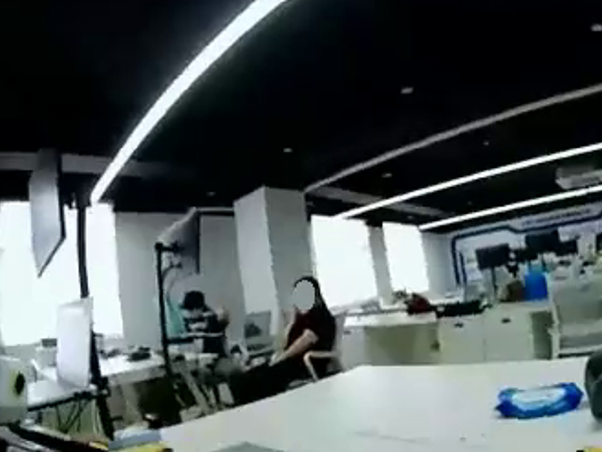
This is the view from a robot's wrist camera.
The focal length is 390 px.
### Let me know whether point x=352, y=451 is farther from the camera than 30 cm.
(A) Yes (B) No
(A) Yes

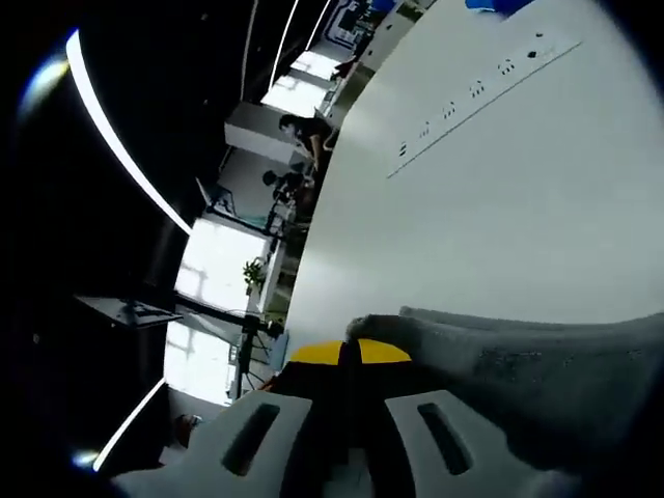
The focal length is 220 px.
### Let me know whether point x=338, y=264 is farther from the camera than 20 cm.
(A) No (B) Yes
(B) Yes

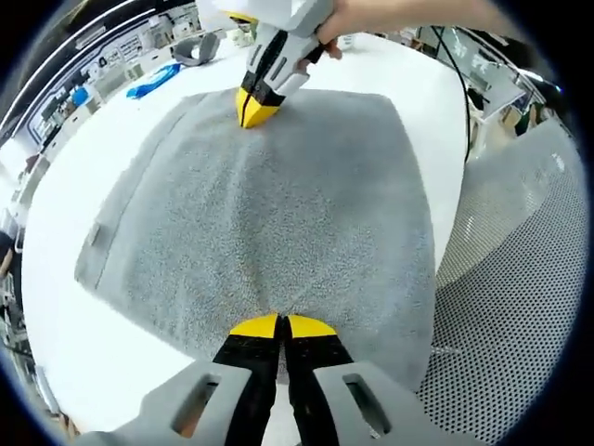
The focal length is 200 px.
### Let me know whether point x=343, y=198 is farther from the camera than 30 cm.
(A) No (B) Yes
(A) No

